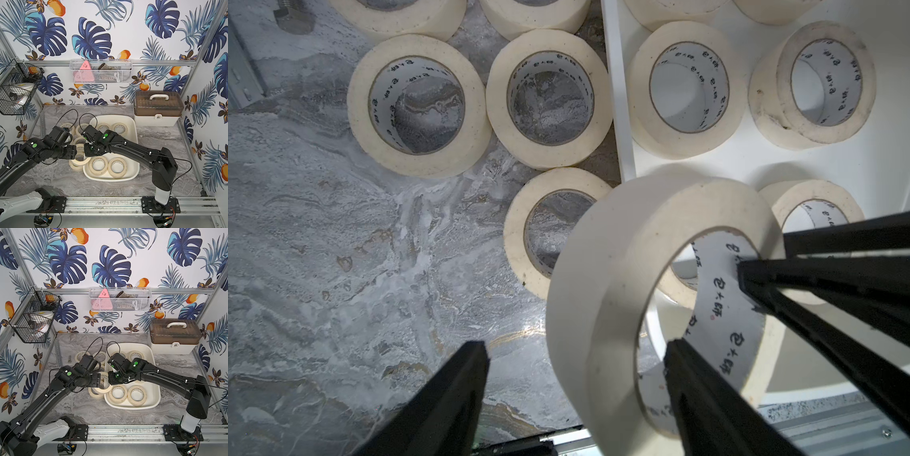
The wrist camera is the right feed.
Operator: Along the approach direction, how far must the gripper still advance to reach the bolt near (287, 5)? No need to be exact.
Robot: 227 mm
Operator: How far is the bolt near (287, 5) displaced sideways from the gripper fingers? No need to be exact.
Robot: Left: 259 mm
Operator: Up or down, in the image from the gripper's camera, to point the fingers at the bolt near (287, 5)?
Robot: Up
